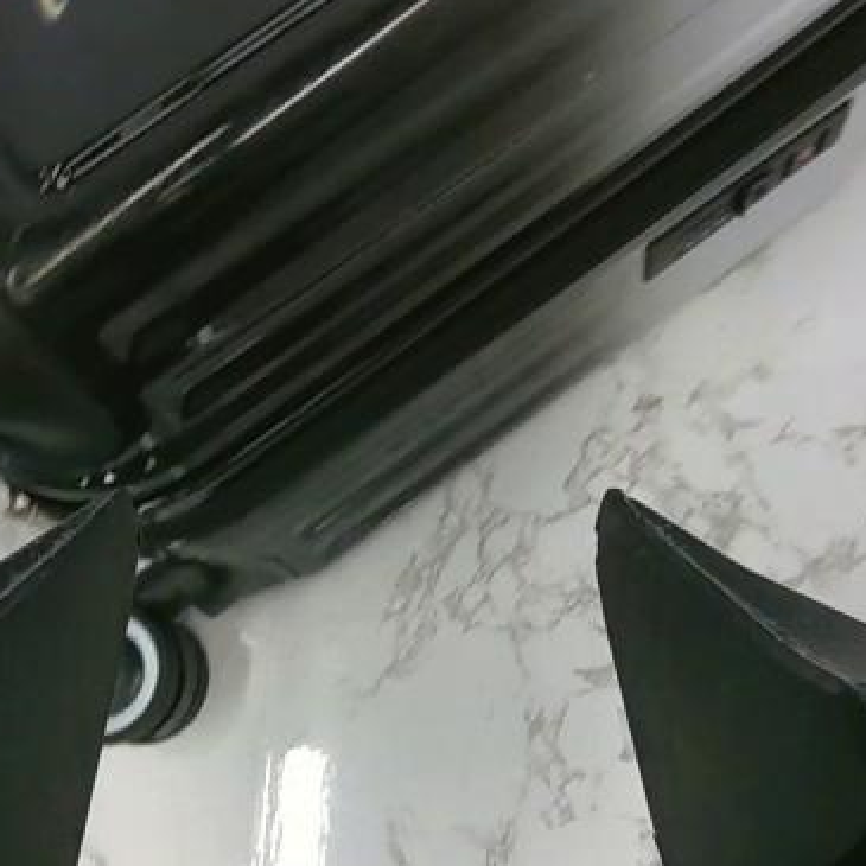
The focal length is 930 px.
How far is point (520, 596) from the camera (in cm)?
38.3
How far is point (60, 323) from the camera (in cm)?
21.9
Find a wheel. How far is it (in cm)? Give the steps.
Location: (167, 672)
Opposite edges: (149, 743), (175, 625)
Span in pixels = √((175 − 149)² + (743 − 625)²) = 121 px
Actual span ≈ 4.8 cm
Distance from the camera = focal length × actual span ÷ span in pixels = 930 × 4.8 ÷ 121 = 36.9 cm
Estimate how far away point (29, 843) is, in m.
0.104
